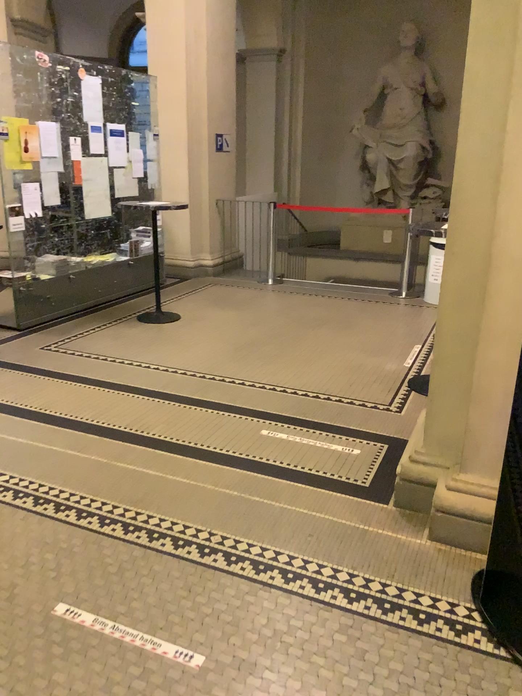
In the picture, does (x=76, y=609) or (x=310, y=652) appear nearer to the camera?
(x=310, y=652)

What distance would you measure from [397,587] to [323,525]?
46 centimetres

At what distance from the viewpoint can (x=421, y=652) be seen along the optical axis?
1.87 m

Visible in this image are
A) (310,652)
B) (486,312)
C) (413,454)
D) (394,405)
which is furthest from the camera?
(394,405)

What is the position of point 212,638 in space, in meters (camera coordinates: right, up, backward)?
(-0.16, -0.99, -1.91)

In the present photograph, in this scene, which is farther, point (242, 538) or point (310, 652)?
point (242, 538)

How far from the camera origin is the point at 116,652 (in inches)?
73.0

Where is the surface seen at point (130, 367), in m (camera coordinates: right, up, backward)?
(-0.97, -0.20, -4.36)

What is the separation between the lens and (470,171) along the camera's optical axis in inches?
88.7

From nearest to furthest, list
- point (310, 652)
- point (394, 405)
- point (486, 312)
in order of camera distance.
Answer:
point (310, 652)
point (486, 312)
point (394, 405)

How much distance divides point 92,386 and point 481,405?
8.72ft

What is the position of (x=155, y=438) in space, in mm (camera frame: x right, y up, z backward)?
(-595, -552, -3281)

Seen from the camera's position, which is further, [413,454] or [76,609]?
[413,454]

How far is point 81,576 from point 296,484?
109 cm

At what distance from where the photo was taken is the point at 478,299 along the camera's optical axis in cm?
234

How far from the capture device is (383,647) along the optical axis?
1893mm

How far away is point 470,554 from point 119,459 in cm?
175

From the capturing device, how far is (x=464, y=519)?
7.73 ft

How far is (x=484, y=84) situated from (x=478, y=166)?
0.29 metres

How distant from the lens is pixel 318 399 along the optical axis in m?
3.83

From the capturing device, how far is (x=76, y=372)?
424cm

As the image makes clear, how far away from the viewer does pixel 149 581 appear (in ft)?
7.12

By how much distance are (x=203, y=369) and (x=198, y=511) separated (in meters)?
1.80
